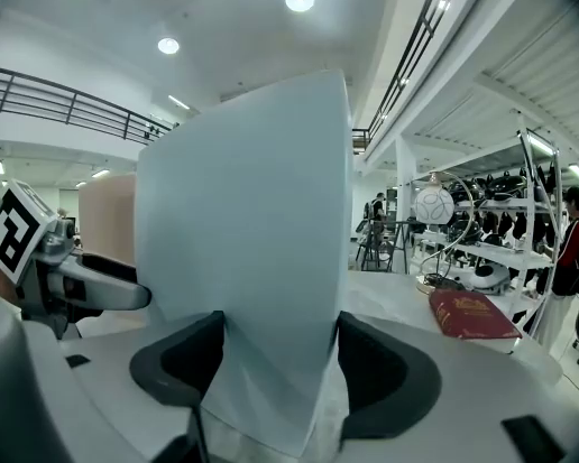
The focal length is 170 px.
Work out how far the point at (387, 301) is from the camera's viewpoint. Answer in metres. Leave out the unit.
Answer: 0.450
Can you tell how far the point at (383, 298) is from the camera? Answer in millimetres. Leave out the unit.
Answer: 466
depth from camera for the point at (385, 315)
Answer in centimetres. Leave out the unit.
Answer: 37.8
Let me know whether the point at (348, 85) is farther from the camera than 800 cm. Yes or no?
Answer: No
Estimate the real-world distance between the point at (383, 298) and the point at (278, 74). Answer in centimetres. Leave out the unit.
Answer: 721.4
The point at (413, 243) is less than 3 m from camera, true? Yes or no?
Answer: Yes
